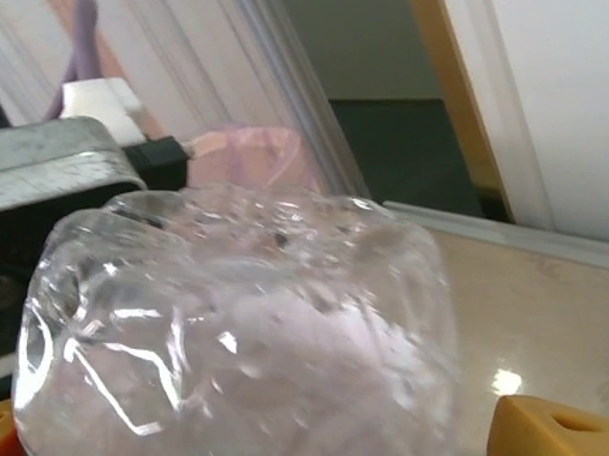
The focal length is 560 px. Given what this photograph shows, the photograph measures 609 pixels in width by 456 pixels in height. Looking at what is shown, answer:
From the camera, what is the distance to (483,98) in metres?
0.749

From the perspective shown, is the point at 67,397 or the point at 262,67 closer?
the point at 67,397

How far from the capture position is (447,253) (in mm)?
786

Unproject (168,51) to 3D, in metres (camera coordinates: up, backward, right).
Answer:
(0.244, -0.754, -0.187)

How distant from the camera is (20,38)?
64.3cm

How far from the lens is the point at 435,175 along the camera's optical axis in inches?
93.82

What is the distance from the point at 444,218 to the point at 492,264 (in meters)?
0.140

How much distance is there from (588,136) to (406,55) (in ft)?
7.358

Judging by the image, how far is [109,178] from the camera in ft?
0.346

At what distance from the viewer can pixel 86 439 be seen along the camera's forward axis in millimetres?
60

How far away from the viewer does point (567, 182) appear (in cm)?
74.5

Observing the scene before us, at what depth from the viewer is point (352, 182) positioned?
955 mm

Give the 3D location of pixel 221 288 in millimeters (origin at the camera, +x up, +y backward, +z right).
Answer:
(-7, -68, -10)

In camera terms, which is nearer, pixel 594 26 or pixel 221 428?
pixel 221 428

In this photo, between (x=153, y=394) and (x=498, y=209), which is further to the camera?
(x=498, y=209)

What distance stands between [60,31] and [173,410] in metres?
0.723

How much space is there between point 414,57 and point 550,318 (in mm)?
2331

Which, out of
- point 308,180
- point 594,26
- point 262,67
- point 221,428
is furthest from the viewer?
point 262,67

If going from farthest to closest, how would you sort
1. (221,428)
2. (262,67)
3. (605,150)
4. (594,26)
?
(262,67)
(605,150)
(594,26)
(221,428)

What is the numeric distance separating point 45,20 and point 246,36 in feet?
0.927

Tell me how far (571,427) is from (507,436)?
0.035 ft

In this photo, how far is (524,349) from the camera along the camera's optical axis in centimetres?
60.6

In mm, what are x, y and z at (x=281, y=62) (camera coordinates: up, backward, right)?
(250, -837, -35)
